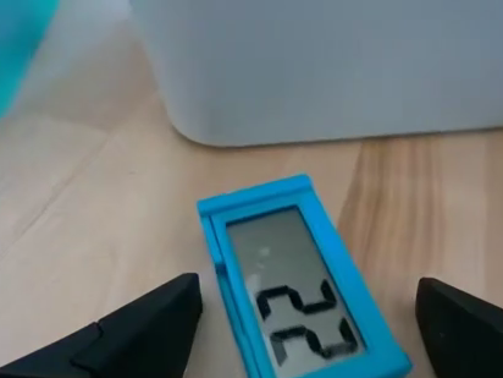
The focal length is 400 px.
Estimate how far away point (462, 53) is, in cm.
12.2
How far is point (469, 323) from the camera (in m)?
0.081
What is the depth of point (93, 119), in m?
0.159
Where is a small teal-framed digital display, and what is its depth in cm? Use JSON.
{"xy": [326, 360], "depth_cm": 8.8}
